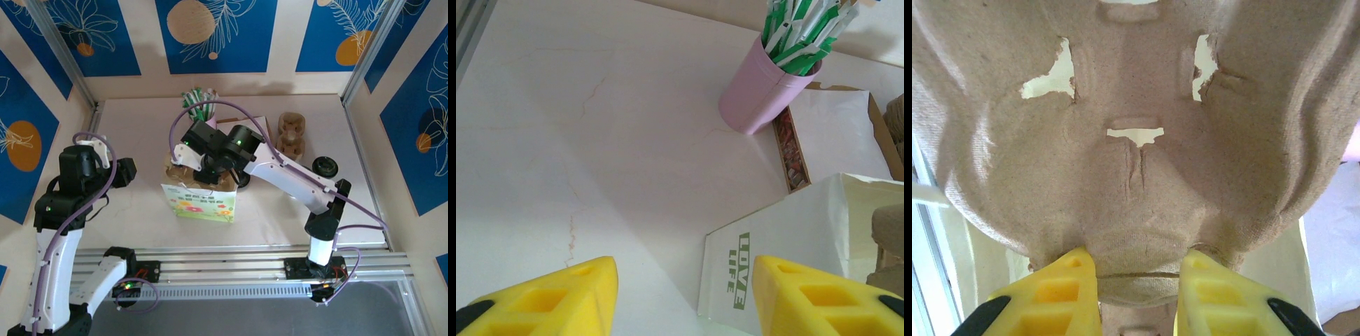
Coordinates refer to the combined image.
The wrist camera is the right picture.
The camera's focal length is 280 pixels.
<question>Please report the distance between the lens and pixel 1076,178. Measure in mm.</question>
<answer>93</answer>
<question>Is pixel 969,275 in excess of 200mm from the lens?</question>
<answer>Yep</answer>
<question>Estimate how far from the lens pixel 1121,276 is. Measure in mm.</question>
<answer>86</answer>
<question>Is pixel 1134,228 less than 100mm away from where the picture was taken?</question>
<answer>Yep</answer>
